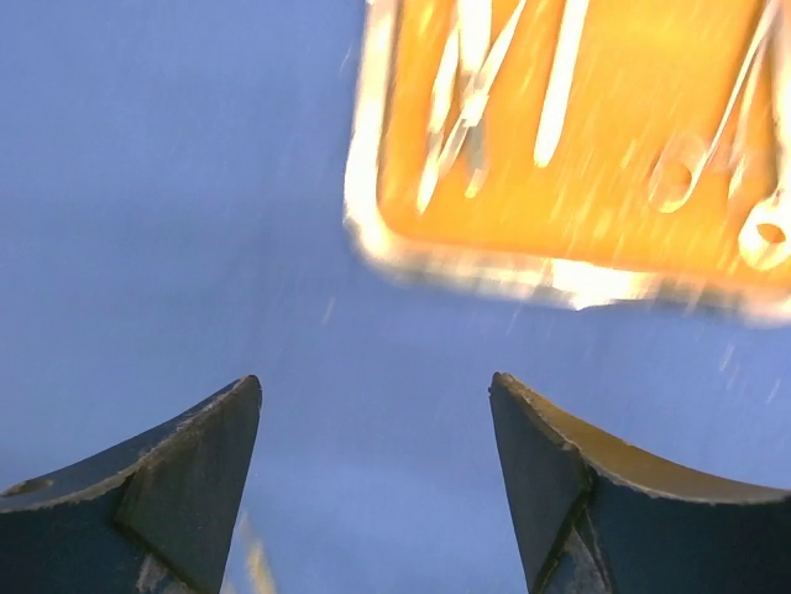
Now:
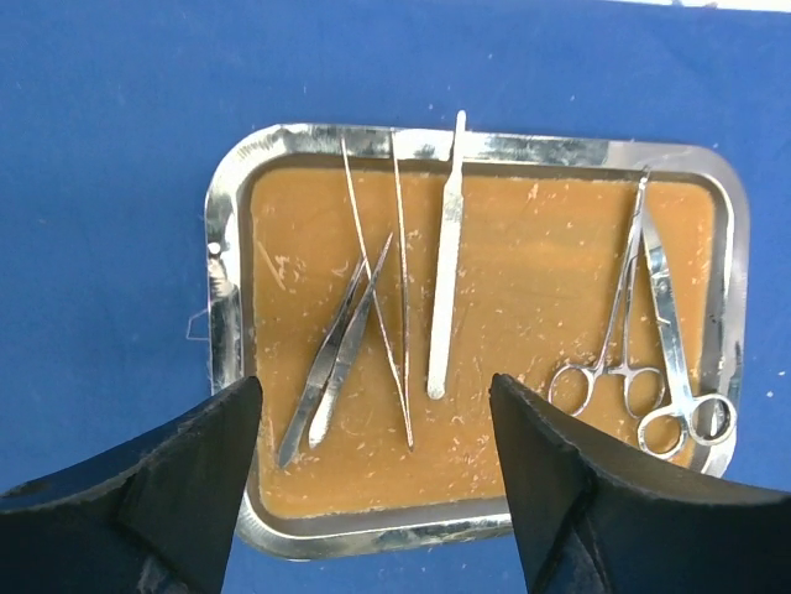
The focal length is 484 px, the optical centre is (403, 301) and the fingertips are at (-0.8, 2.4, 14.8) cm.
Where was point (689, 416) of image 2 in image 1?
out of view
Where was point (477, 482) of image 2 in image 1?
[574, 244]
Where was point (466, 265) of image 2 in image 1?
[589, 37]
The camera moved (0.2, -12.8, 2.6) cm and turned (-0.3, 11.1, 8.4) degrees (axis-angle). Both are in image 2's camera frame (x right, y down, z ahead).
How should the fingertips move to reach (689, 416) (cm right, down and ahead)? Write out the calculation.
Same point in image 1: out of view, so can't triangulate
Depth by eye ≈ 24.6 cm
Right of the camera ≈ 14.7 cm
Down from the camera ≈ 5.9 cm
Offset = (right, down, depth) - fingertips = (14.7, 5.9, 24.6) - (-0.8, 2.4, 14.8) = (15.5, 3.5, 9.8) cm
Between the fingers? no
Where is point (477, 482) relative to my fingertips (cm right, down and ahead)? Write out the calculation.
Same point in image 1: (574, 244)
Lens distortion: small
Corrected for the turn = (574, 244) rotated by (0.3, -11.1, -8.4) degrees = (465, 227)
Parallax in y = 227 - 482 = -255 px
Pixels from centre = 227 - 301 = -74 px
Depth = (focal length × move down - pixels from centre × move ahead) / parallax = (484 × (-12.8) - (-74) × 2.6) / (-255) = (-6195.2 - (-192.4)) / (-255) = -6002.8 / (-255) = 23.5 cm
Right of the camera = (x - centre x) × depth / focal length = (477 - 403) × 23.5 / 484 = 3.6 cm
Down from the camera = (y - centre y) × depth / focal length = (482 - 301) × 23.5 / 484 = 8.8 cm
Offset = (right, down, depth) - fingertips = (3.6, 8.8, 23.5) - (-0.8, 2.4, 14.8) = (4.4, 6.4, 8.7) cm
Between the fingers? no
